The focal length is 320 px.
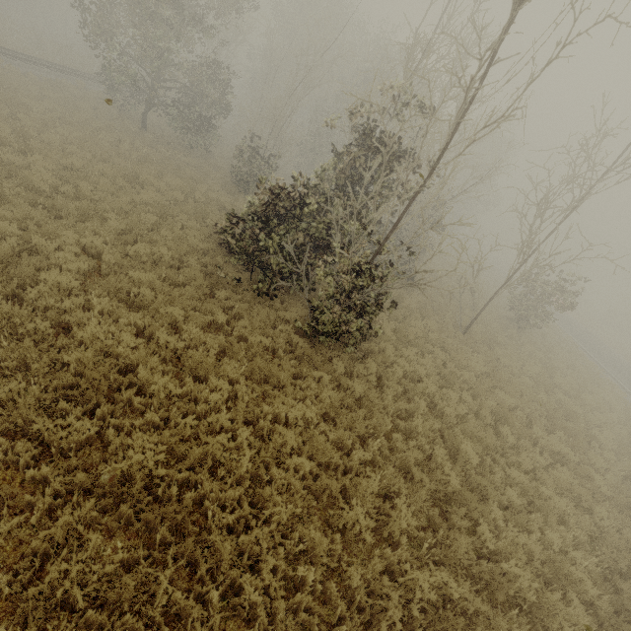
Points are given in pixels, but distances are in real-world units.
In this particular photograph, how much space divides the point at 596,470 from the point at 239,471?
12267 millimetres

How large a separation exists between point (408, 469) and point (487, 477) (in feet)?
6.16

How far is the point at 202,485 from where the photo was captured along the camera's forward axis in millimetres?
4855

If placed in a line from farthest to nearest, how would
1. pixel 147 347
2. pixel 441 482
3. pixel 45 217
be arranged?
pixel 45 217 → pixel 441 482 → pixel 147 347

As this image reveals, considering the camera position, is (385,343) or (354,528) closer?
(354,528)

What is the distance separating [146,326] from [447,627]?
24.0 feet

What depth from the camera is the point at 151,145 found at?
63.2ft

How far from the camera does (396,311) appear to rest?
13453 mm

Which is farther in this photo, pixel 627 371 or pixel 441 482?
pixel 627 371

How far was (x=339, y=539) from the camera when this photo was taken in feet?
17.3

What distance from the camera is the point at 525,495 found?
778cm

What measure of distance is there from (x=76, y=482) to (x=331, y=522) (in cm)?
390

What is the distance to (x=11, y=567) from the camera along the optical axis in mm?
3498

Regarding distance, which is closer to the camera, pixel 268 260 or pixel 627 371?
pixel 268 260

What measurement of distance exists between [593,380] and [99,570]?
80.3 ft

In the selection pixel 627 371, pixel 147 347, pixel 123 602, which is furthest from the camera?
pixel 627 371

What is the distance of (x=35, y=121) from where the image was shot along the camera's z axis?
44.4 ft

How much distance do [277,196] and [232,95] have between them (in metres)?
17.9

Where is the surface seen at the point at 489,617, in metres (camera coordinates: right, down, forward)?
(2.64, 4.59, 4.79)

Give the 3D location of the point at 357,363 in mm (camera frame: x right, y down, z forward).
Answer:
(1221, 1394, 9195)

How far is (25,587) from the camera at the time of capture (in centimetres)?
342

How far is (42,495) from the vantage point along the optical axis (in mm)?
4109

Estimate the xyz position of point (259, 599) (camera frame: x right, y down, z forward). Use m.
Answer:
(-0.69, 3.51, 3.89)
